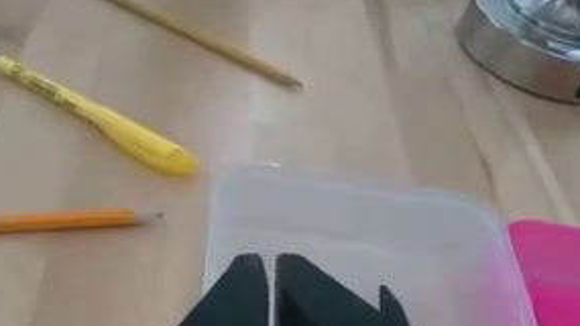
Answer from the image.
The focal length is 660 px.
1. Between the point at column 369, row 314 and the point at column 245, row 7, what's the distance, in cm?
43.1 cm.
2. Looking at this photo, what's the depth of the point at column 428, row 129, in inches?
16.8 in.
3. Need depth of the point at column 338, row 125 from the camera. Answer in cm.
40.6 cm.
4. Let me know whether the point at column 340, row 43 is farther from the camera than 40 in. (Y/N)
N.
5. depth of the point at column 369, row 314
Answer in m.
0.084 m.
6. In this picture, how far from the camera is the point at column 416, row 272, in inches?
12.6 in.
